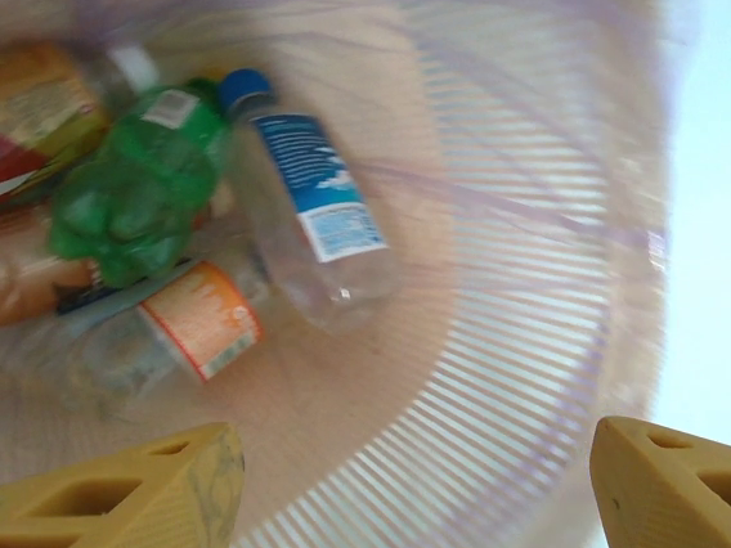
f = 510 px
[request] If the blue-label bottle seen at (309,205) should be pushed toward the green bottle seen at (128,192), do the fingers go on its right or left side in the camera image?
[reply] right
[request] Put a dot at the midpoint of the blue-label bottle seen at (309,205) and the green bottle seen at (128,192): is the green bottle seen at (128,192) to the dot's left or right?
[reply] left
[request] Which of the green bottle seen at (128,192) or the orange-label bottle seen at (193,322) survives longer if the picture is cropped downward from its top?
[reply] the orange-label bottle
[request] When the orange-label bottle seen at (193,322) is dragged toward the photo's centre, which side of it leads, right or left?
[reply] right
